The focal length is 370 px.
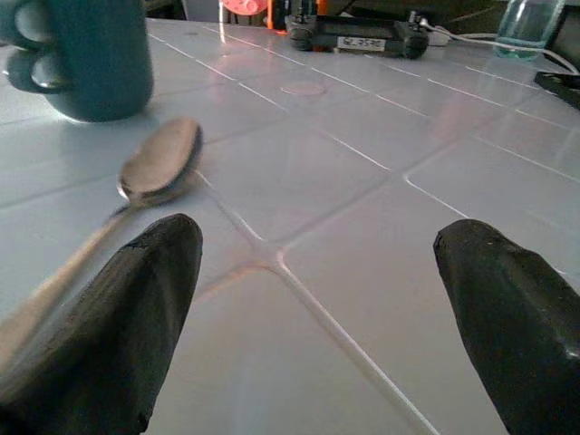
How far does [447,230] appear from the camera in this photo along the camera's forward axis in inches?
3.87

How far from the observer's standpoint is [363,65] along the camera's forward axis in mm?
467

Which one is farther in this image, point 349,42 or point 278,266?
point 349,42

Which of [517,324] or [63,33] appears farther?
[63,33]

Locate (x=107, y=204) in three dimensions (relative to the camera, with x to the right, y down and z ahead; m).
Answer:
(-0.090, -0.003, 0.183)

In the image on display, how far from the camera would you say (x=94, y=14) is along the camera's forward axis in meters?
0.222

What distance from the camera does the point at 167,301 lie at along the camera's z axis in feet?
0.256

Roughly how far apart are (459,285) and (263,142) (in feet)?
0.625

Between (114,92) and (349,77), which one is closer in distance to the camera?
(114,92)

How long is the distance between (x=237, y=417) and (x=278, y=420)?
0.012 meters

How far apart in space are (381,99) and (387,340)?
0.285 metres

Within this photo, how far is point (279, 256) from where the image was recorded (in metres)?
0.164

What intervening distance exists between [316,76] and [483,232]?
0.359 meters

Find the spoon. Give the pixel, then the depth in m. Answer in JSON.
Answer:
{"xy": [159, 167], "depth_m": 0.204}

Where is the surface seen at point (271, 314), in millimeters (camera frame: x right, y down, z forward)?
(-6, 38, 137)

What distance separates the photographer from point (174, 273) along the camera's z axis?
0.271 ft

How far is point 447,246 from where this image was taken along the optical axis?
0.096 m

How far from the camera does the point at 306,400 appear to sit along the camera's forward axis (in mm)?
111
